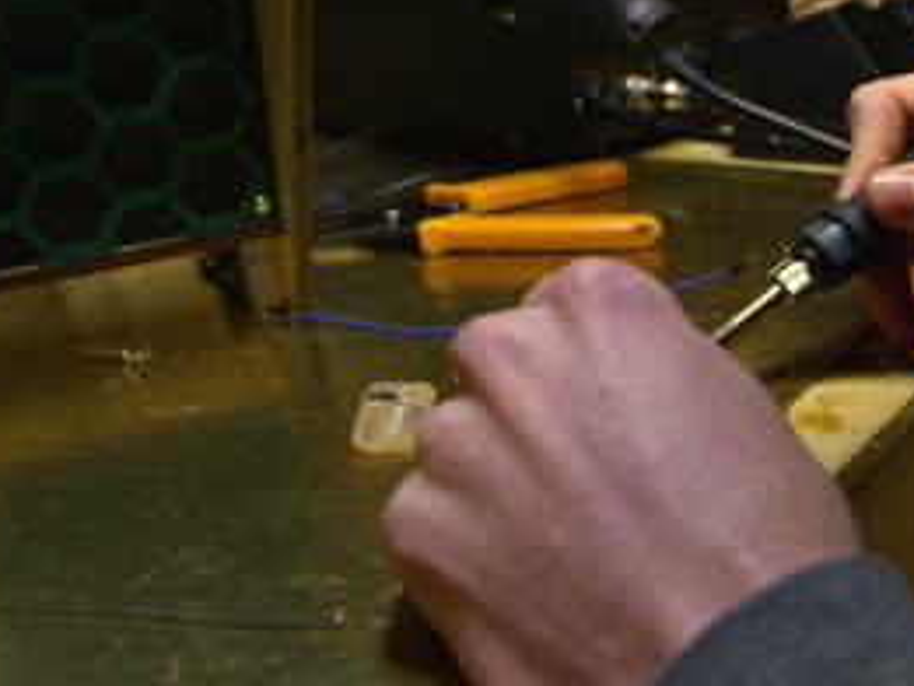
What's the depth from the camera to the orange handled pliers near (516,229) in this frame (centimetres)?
The camera is 79 centimetres from the orange handled pliers near (516,229).
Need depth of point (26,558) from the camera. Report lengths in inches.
Point (26,558) sits about 23 inches away.
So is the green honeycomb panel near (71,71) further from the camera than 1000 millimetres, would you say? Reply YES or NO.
NO.
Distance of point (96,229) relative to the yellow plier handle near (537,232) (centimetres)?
Close to 17 centimetres.
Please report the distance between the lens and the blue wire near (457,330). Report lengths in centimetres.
71 centimetres.
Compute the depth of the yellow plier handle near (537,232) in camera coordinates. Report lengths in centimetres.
About 79 centimetres from the camera.
